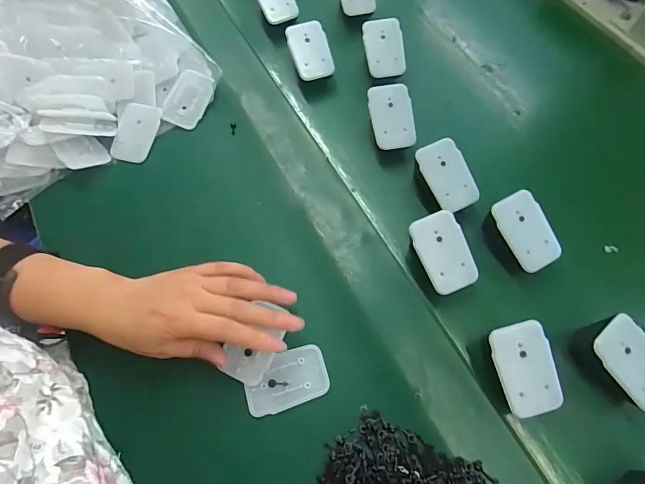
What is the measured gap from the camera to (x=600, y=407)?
31.3cm

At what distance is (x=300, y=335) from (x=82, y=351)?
0.597 feet

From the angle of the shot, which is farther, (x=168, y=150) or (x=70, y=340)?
(x=168, y=150)

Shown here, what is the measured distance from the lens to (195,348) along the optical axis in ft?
1.034

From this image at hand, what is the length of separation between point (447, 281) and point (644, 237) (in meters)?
0.506

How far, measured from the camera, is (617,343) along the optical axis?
291 mm

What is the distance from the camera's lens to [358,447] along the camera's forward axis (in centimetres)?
30.5

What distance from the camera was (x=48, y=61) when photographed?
0.427 m

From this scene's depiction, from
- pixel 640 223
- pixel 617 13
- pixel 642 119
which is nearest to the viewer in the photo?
pixel 617 13

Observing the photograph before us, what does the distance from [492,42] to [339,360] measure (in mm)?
731

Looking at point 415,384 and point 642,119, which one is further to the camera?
point 642,119

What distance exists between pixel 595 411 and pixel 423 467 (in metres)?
0.153

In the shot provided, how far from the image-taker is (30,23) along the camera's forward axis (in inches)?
16.73

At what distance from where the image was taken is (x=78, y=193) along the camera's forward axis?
0.422 m

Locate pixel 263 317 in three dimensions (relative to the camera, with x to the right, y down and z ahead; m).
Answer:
(-0.048, 0.061, 0.315)

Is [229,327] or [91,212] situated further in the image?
[91,212]

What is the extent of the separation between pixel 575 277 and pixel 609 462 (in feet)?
1.550

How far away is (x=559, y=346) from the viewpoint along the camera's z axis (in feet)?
1.093

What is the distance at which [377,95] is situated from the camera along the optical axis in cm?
40.3

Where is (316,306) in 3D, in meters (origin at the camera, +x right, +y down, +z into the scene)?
(-0.005, 0.061, 0.368)

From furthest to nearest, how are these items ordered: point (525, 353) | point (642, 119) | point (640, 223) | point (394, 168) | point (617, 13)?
point (640, 223), point (642, 119), point (617, 13), point (394, 168), point (525, 353)

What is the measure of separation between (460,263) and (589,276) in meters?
0.494

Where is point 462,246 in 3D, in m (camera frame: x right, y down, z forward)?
(0.123, 0.004, 0.337)
